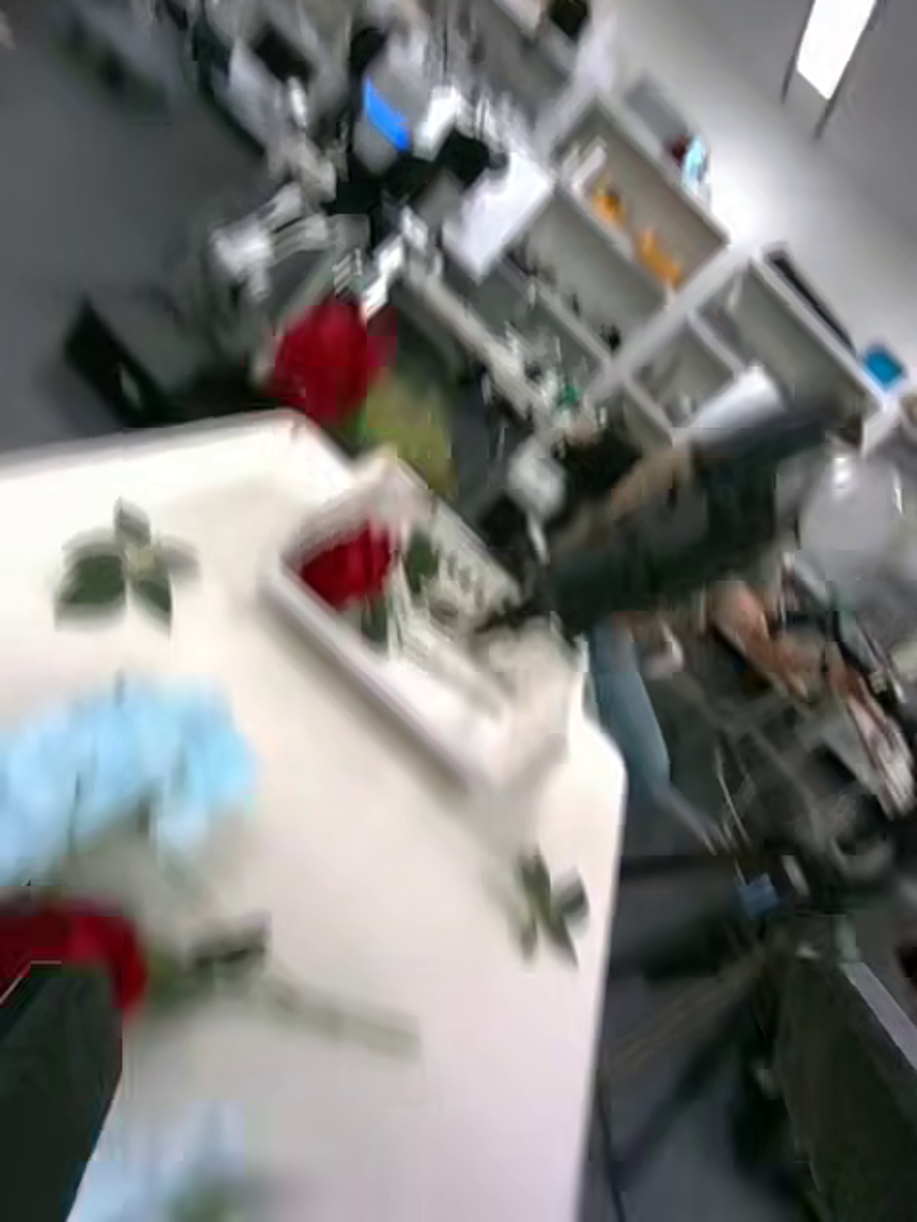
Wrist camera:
Input: open gripper how much for the green leaf at (104,579)?
Output: 52 millimeters
